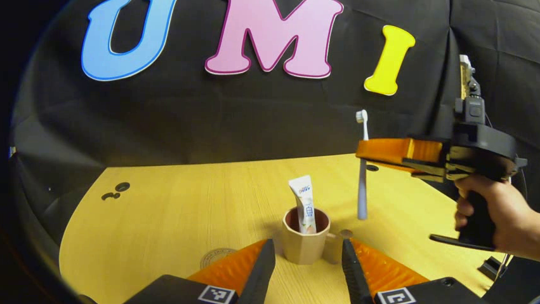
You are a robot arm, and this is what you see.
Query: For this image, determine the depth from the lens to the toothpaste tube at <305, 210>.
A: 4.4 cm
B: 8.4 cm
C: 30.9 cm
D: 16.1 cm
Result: C
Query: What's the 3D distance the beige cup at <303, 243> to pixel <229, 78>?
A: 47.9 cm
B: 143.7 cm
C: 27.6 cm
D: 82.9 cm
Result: A
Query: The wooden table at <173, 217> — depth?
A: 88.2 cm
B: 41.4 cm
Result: B
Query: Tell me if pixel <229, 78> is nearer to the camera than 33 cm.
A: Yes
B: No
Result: B
